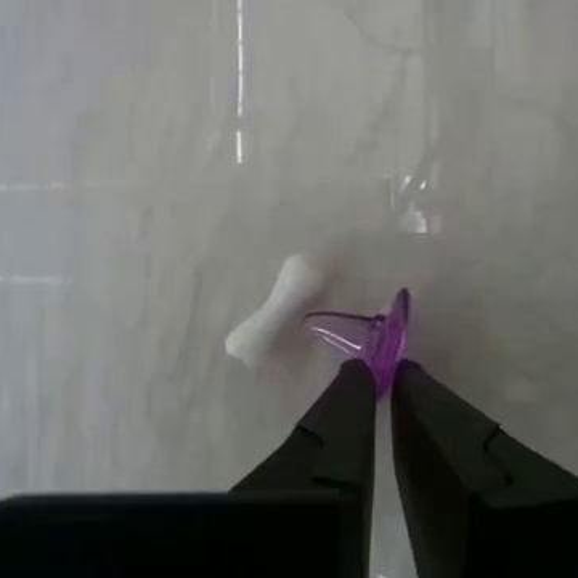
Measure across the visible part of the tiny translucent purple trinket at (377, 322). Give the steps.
Physical size ≈ 1.9 cm
Edges: (346, 355), (407, 292)
Apparent size = √((407 - 346)² + (355 - 292)²) = 88 px
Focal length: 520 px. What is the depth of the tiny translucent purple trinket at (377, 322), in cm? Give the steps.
Distance = focal length × physical size / apparent size = 520 × 1.9 / 88 = 11.2 cm
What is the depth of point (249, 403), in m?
0.113
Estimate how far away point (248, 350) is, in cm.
11.3
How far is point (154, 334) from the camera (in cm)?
11.4
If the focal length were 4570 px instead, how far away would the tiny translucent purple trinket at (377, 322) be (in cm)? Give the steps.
Distance = focal length × physical size / apparent size = 4570 × 1.9 / 88 = 98.7 cm
